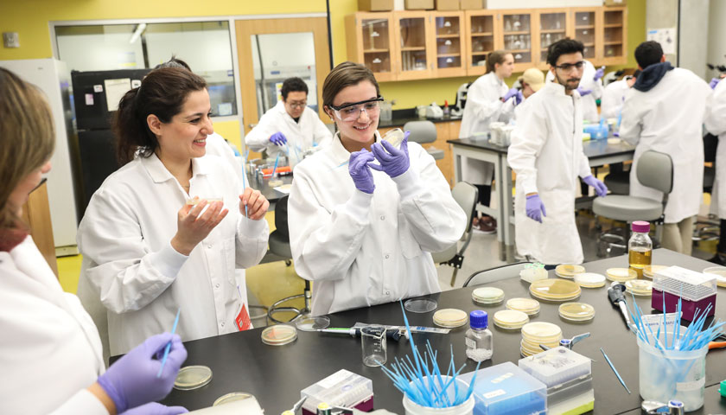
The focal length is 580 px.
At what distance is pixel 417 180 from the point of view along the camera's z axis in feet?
6.27

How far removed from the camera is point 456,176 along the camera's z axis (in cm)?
557

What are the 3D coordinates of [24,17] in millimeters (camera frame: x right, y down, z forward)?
(-3500, -1962, 5980)

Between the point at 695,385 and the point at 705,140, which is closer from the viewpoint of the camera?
the point at 695,385

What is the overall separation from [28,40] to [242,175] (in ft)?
15.8

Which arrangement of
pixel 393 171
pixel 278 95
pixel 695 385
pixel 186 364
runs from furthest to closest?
pixel 278 95, pixel 393 171, pixel 186 364, pixel 695 385

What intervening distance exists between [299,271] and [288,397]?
0.62 m

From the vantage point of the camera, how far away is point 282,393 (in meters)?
1.36

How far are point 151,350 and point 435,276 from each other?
1.20 meters

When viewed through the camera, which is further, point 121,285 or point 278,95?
point 278,95

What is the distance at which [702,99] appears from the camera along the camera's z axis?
13.4 ft

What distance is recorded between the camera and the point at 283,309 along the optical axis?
3842mm

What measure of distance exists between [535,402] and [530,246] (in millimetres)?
2942

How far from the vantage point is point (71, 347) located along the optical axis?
1.03m

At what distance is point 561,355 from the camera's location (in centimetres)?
127

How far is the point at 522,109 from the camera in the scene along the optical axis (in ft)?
12.3

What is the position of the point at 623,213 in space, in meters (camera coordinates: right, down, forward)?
(1.81, 0.05, 4.02)

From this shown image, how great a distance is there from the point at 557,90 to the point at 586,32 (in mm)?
5120

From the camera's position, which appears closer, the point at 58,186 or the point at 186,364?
the point at 186,364

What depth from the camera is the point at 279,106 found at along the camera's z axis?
16.6 feet

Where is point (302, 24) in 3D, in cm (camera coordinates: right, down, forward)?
(-72, -220, 697)

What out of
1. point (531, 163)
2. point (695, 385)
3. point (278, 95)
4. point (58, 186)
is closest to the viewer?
point (695, 385)

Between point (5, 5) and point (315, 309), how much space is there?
5.72 m
